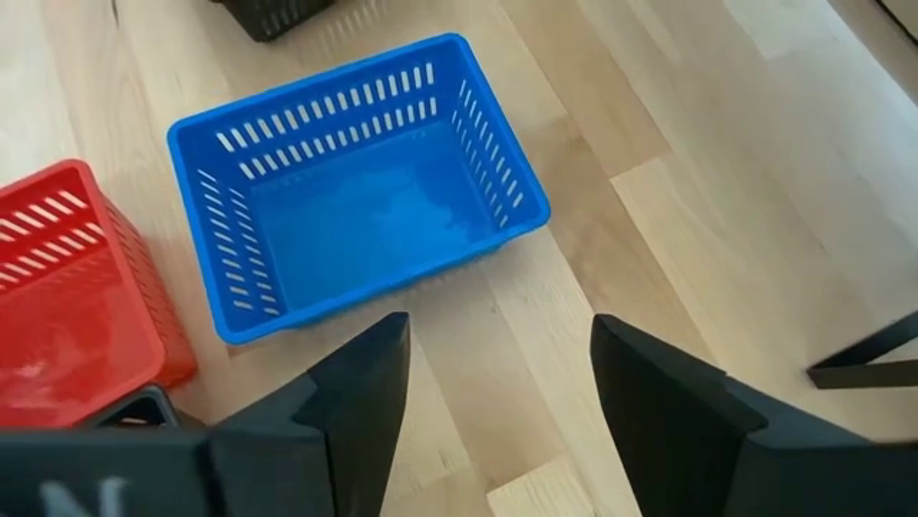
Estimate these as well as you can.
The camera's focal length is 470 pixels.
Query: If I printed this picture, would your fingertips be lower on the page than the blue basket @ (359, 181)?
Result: yes
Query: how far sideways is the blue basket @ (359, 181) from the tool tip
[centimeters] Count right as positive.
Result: -6.9
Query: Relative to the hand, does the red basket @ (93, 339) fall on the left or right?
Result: left
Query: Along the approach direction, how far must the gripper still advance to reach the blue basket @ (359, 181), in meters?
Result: 0.175
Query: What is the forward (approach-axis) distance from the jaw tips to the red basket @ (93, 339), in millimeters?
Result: 116
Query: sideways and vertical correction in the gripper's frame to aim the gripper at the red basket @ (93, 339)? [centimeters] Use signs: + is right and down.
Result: (-20.3, 6.9)
